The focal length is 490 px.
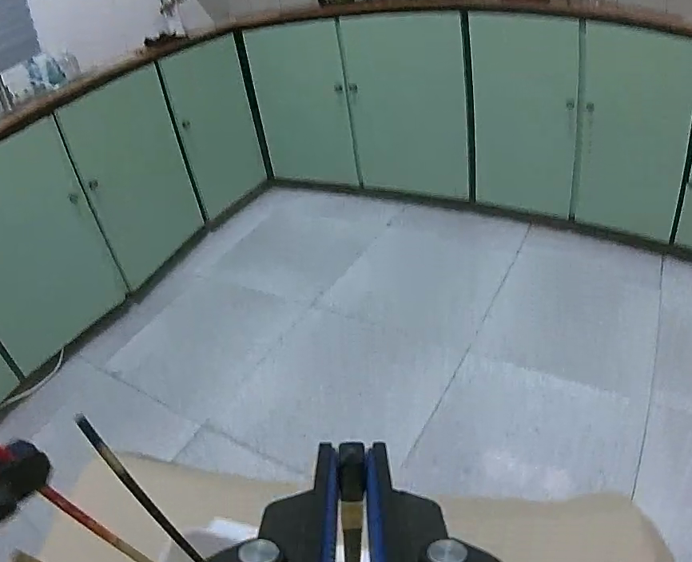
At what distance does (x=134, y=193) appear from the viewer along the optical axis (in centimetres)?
158.0

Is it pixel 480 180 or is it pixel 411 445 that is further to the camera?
pixel 480 180

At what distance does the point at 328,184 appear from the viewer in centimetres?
210.2

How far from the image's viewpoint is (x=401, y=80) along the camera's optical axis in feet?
5.318

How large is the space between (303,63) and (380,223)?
27.61 inches

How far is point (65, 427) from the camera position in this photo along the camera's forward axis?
1214 millimetres

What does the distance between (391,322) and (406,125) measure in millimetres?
774

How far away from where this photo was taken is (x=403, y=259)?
1.627m

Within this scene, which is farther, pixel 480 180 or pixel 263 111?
pixel 263 111

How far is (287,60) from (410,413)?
56.14 inches

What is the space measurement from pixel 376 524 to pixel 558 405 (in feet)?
3.663

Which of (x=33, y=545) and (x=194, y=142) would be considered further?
(x=194, y=142)

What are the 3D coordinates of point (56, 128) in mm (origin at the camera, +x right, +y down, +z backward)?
(-870, -490, -1257)

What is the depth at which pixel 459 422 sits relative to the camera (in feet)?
3.506

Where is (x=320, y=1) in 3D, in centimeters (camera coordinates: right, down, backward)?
(-10.8, -116.9, -180.9)

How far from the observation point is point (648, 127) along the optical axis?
1243 mm

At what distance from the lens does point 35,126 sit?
119.6 centimetres
